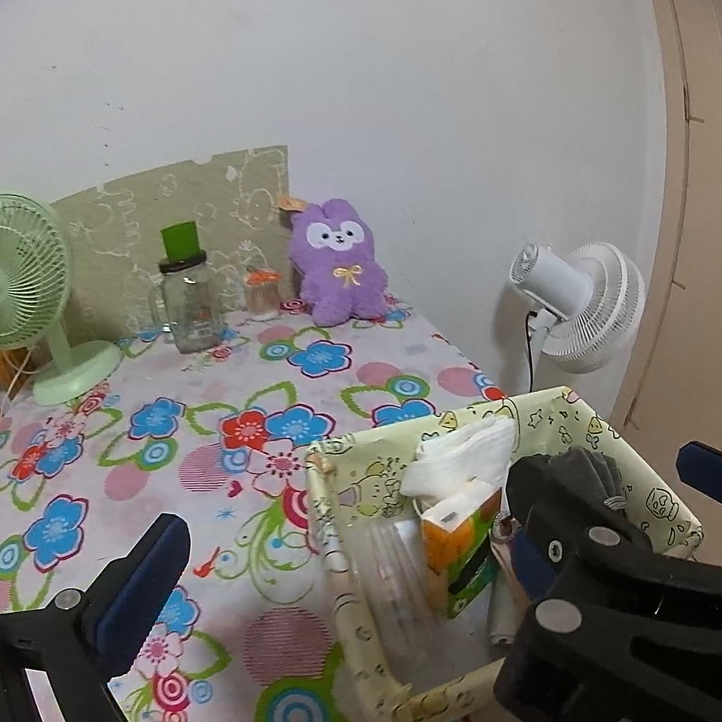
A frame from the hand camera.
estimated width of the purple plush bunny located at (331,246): 12 cm
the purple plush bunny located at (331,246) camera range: 56 cm
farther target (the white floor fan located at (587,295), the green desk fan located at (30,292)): the white floor fan
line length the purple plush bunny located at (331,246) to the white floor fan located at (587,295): 50 cm
